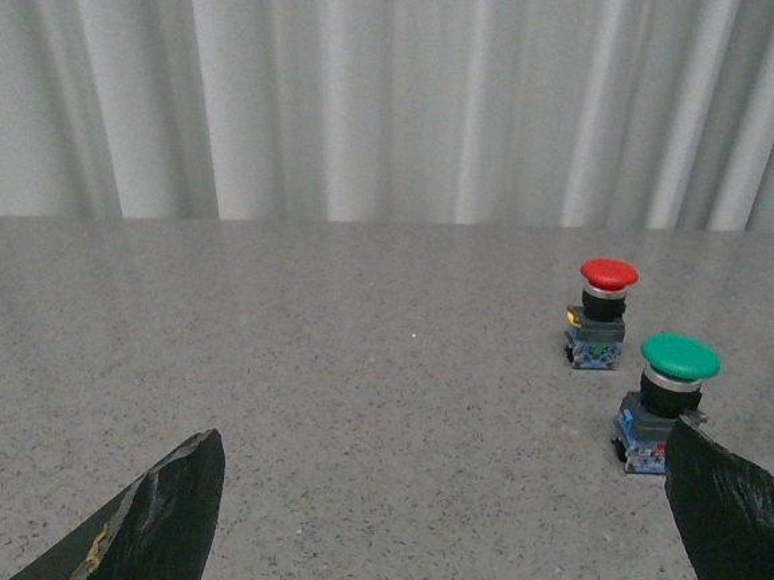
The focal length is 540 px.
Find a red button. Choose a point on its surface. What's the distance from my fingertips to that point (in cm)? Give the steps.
Where the fingertips would meet: pixel (440, 427), depth ≈ 10.2 cm
Red button: pixel (605, 274), depth ≈ 36.2 cm
Ahead = object depth - fingertip depth = 36.2 - 10.2 = 26.0 cm
Right of the fingertips ≈ 13.9 cm
Down from the fingertips ≈ -5.6 cm
Distance = sqrt(ahead^2 + right^2 + down^2) = sqrt(26.0^2 + 13.9^2 + (-5.6)^2) = 30.0 cm
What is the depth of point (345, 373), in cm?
38.7
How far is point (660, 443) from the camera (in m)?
0.291
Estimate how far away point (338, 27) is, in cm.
58.5
